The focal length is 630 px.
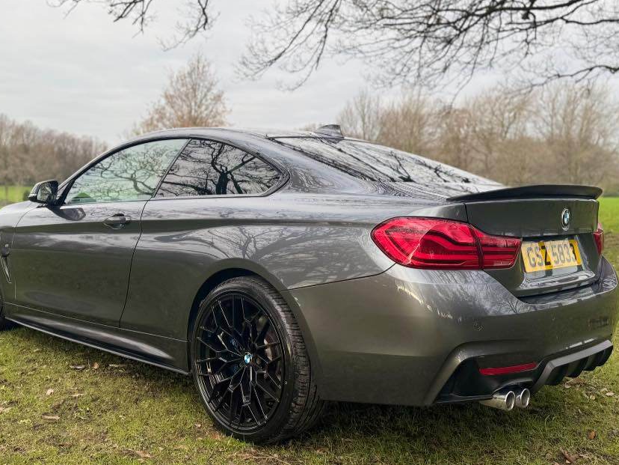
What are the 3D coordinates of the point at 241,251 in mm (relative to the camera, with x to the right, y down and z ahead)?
(-307, 82, 2787)

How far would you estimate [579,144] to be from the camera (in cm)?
4788

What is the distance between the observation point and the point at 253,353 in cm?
275

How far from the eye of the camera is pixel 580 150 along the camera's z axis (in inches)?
1874

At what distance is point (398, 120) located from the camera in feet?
146

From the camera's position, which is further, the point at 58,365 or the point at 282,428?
the point at 58,365

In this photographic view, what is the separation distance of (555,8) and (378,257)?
13.4 m

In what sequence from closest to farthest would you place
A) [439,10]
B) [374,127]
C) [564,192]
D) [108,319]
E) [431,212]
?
[431,212] < [564,192] < [108,319] < [439,10] < [374,127]

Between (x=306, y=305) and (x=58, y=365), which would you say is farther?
(x=58, y=365)

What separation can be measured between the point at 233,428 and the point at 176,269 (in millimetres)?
792

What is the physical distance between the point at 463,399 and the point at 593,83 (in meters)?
16.4

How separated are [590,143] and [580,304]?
1968 inches

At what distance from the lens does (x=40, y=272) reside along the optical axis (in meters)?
3.89

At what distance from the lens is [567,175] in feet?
154

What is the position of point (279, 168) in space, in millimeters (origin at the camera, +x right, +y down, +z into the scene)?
(-146, -307, 2969)

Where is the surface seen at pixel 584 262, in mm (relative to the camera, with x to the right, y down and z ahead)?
(1267, 135, 2993)

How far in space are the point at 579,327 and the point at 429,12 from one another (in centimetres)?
1100

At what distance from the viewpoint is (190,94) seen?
35.0 meters

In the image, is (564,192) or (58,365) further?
(58,365)

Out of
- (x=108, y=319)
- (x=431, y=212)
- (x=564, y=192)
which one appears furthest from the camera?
(x=108, y=319)

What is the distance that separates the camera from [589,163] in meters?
48.0

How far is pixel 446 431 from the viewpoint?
3011mm

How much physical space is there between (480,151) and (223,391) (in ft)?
151
